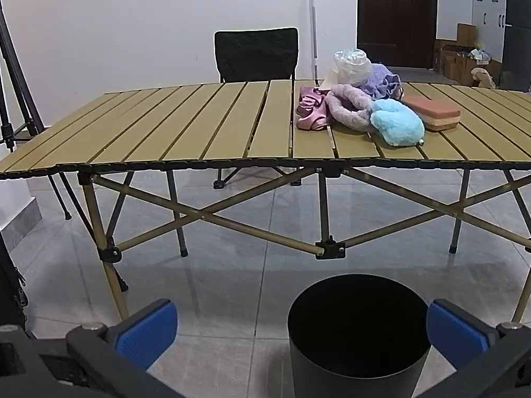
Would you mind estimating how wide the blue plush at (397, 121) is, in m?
Roughly 0.09 meters.
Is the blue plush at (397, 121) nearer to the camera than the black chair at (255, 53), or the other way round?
The blue plush.
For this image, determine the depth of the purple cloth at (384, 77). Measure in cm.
60 centimeters from the camera.
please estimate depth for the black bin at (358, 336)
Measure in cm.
Somewhere near 69 centimeters.
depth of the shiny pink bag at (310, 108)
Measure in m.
I'd say 0.60 meters.
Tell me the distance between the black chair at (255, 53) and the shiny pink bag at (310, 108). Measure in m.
About 1.14 meters, straight-line.
